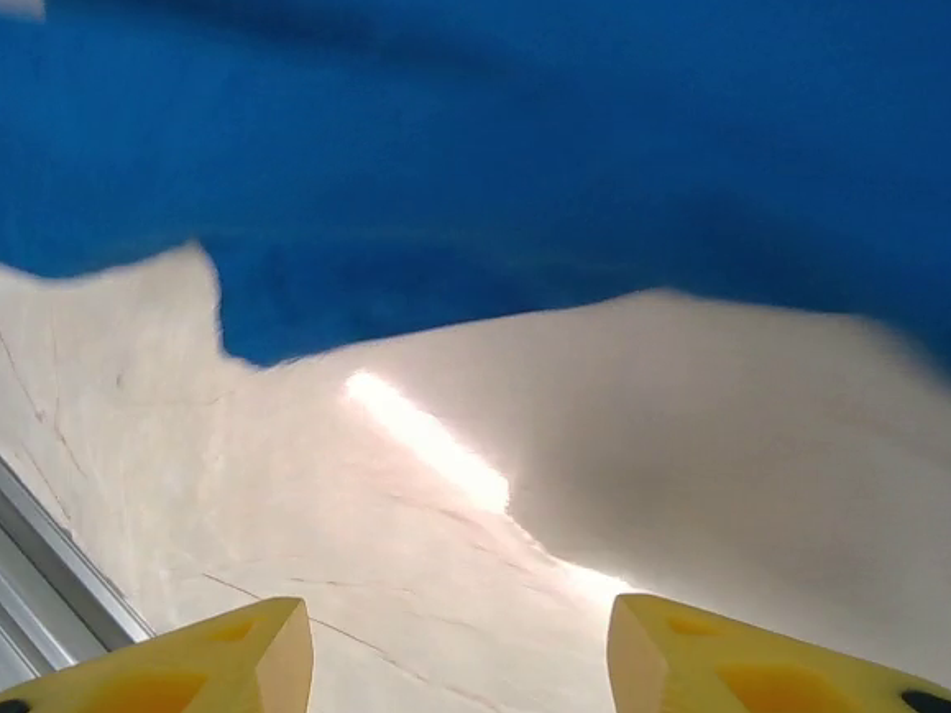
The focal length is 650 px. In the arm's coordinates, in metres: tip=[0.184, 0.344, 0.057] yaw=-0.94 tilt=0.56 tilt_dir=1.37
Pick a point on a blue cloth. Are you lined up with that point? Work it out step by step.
Blue cloth: pixel (386, 161)
Where the gripper would land: (538, 545)
Error right in the image ≈ -0.030 m
Error up in the image ≈ 0.080 m
Image right, in the arm's axes = (cos(yaw), sin(yaw)) = (cos(-0.94), sin(-0.94)) = (0.590, -0.808)
Image up, in the arm's axes = (-sin(yaw), cos(yaw)) = (0.808, 0.590)
Move = error right · image right + error up · image up = -0.030 · (0.590, -0.808) + 0.080 · (0.808, 0.590) = (0.047, 0.071) m
Goal = tip + move = (0.184, 0.344) + (0.047, 0.071) = (0.231, 0.415) m
Distance to move = √(0.047² + 0.071²) = 0.085 m
Lined up (within 0.02 m)? 0.085 ≥ 0.02, so no
